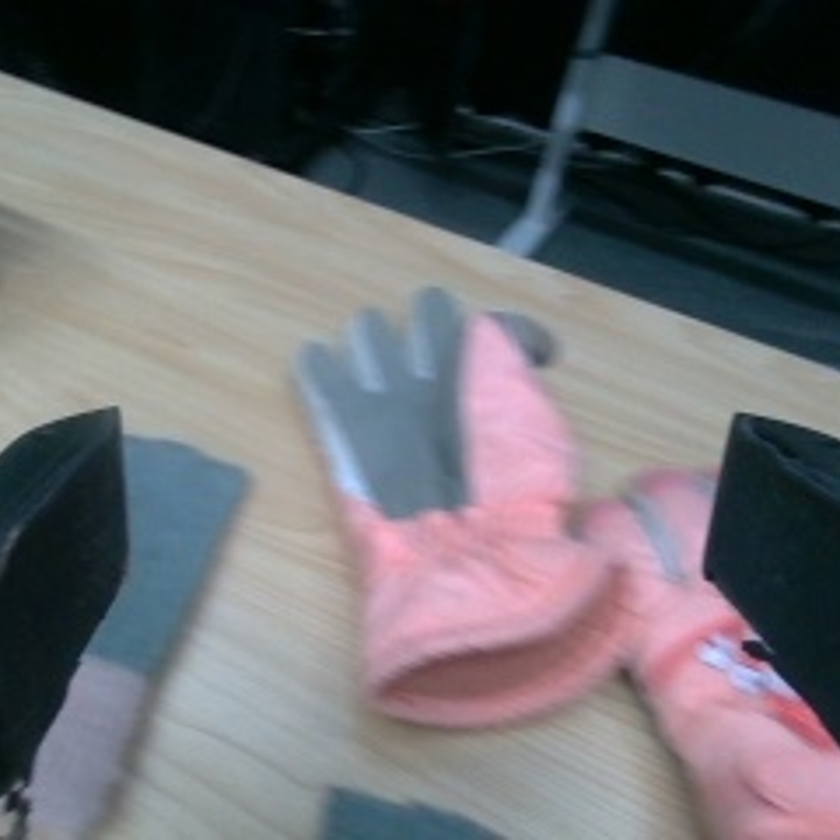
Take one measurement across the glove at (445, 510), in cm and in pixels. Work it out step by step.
Real span ≈ 8.7 cm
Edge pixels: (350, 532), (572, 483)
Apparent span = √((572 − 350)² + (532 − 483)²) = 227 px
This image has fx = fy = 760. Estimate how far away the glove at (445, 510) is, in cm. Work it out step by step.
Depth = focal length × real span ÷ apparent span = 760 × 8.7 ÷ 227 = 29.1 cm
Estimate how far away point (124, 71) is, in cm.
138.7
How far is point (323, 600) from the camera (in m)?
0.288
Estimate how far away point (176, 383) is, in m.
0.366
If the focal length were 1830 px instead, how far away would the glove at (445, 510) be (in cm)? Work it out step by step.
Depth = focal length × real span ÷ apparent span = 1830 × 8.7 ÷ 227 = 70.1 cm
